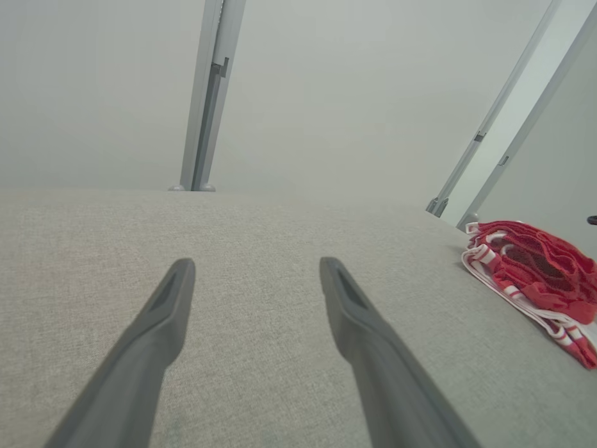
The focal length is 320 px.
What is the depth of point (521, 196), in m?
0.988
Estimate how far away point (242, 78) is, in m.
0.620
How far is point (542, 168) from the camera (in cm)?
94.1
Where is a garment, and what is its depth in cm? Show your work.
Location: (544, 269)
Opposite edges: (526, 316), (579, 250)
Apparent size = sqrt((579 - 526)**2 + (316 - 250)**2) = 85 px
Physical size ~ 9.1 cm
Depth = focal length * physical size / apparent size = 320 * 9.1 / 85 = 34.3 cm
